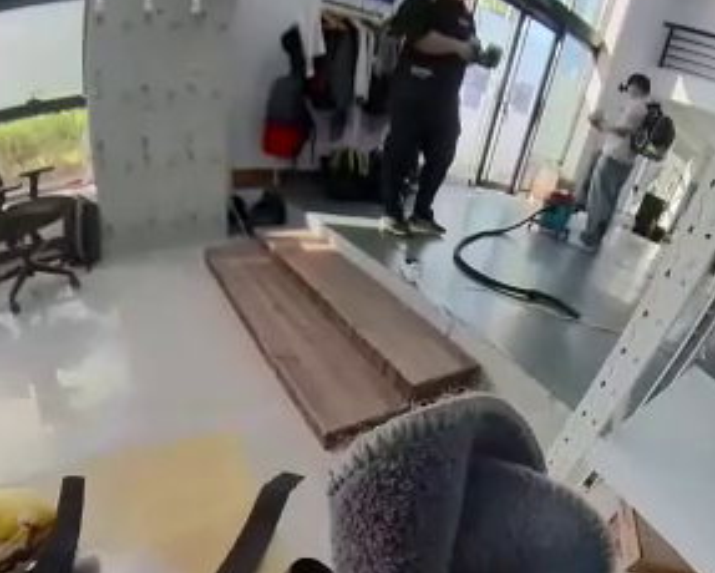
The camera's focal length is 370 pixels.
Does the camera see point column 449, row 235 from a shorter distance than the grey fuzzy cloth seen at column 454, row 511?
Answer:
No
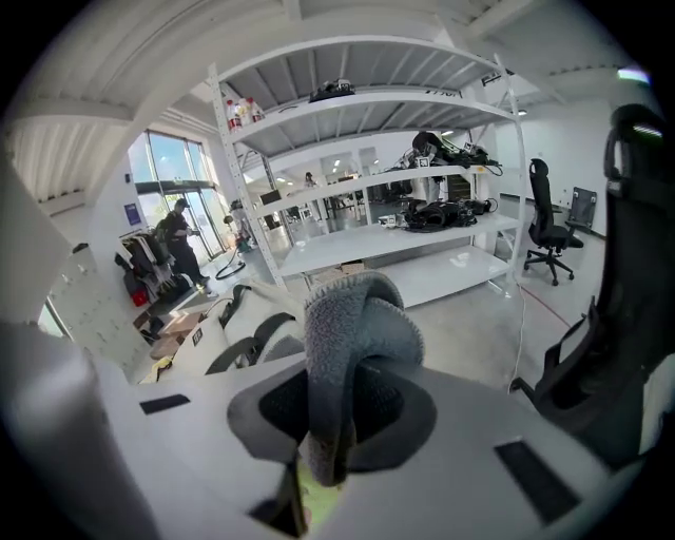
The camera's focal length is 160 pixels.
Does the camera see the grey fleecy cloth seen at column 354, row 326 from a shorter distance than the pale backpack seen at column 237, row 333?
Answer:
Yes
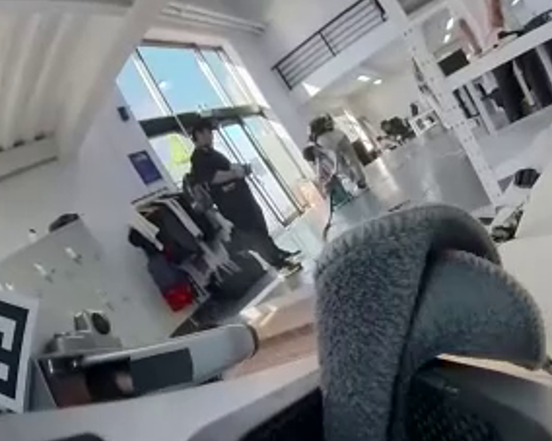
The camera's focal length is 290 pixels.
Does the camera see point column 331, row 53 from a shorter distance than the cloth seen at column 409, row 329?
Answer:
No
